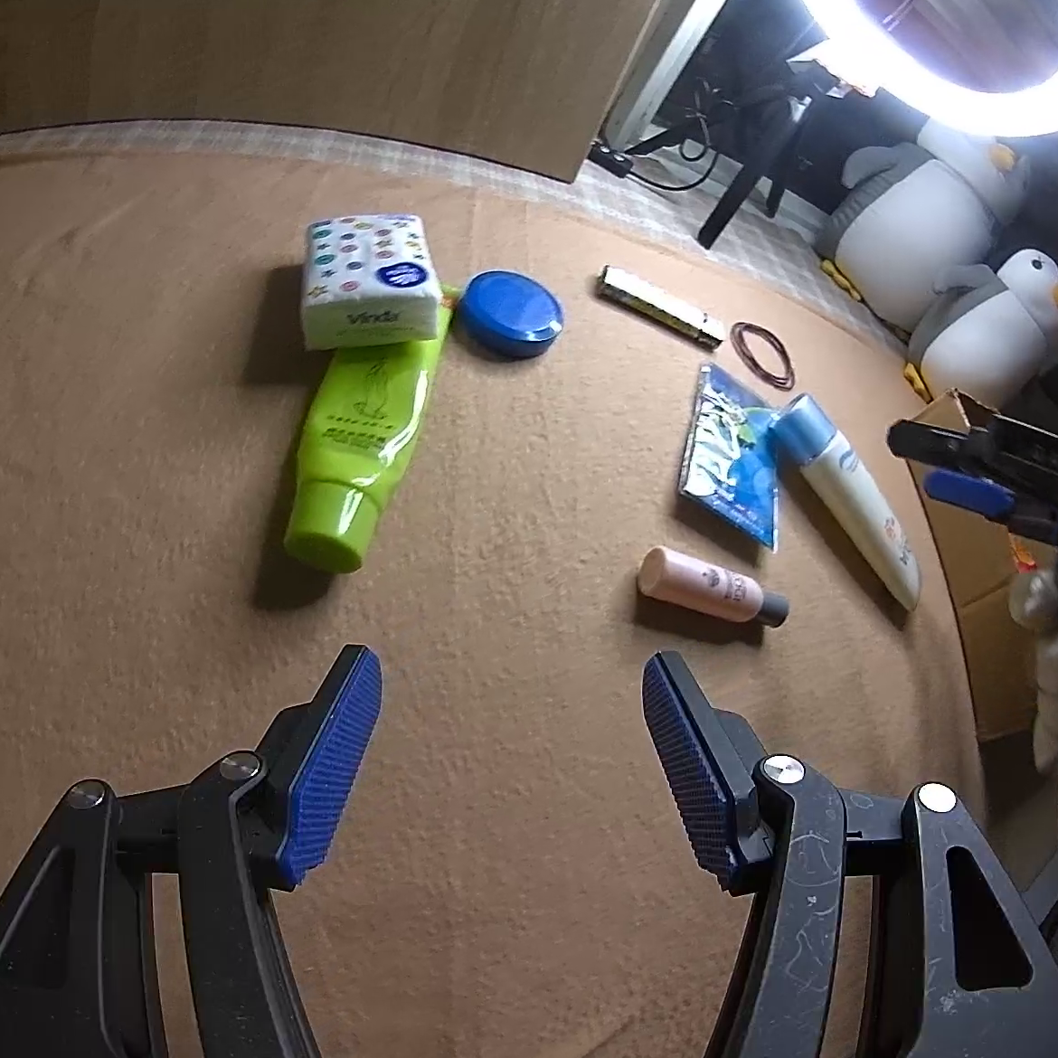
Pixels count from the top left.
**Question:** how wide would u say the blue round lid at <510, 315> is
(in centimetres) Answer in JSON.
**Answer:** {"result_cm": 5.1}

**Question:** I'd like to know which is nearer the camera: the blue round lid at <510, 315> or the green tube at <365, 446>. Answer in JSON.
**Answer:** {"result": "green tube"}

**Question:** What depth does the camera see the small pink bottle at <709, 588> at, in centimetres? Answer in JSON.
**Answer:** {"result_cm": 21.4}

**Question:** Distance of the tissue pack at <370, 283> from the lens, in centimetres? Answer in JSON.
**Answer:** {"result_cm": 19.7}

